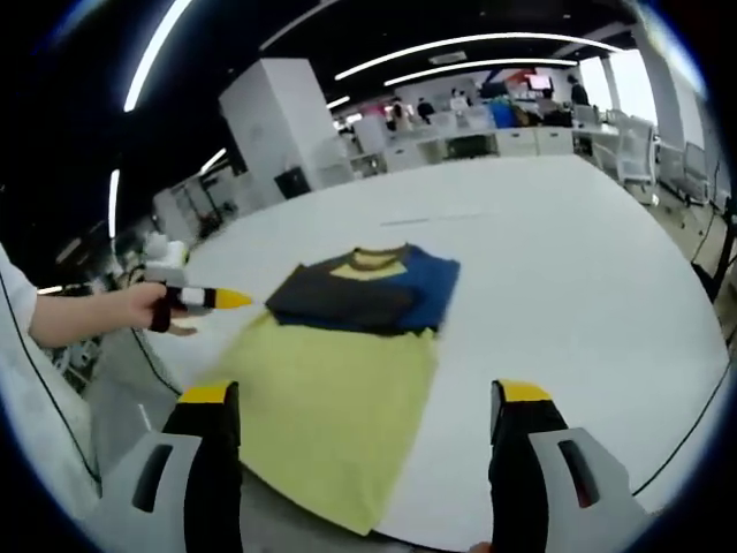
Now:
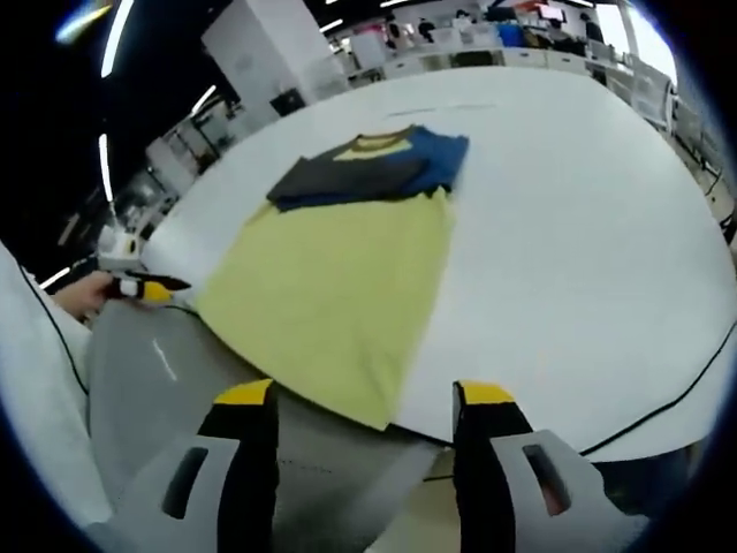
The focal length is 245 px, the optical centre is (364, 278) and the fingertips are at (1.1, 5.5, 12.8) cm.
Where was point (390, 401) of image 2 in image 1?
[373, 513]
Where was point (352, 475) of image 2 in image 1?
out of view
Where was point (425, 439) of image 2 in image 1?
[401, 543]
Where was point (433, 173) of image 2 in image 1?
[423, 307]
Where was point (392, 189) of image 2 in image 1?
[384, 322]
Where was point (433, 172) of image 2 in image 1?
[423, 306]
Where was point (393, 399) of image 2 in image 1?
[375, 511]
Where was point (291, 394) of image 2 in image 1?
[281, 496]
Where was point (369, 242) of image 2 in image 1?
[359, 379]
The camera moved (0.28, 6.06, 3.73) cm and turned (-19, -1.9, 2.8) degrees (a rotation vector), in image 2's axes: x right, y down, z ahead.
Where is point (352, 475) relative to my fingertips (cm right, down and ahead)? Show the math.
Match in image 1: out of view, so can't triangulate
Depth ~ 13.4 cm
Right of the camera ~ -0.8 cm
Down from the camera ~ 14.2 cm
Offset = (right, down, depth) - fingertips = (-0.8, 14.2, 13.4) - (1.1, 5.5, 12.8) = (-1.9, 8.7, 0.6) cm
Would closing now pinch that exact spot? no
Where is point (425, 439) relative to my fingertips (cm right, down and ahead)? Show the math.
Match in image 1: (401, 543)
Lens distortion: too large to triangulate
Depth ~ 13.5 cm
Right of the camera ~ 4.1 cm
Down from the camera ~ 10.8 cm
Offset = (right, down, depth) - fingertips = (4.1, 10.8, 13.5) - (1.1, 5.5, 12.8) = (3.0, 5.3, 0.7) cm
Would closing now pinch that exact spot? no
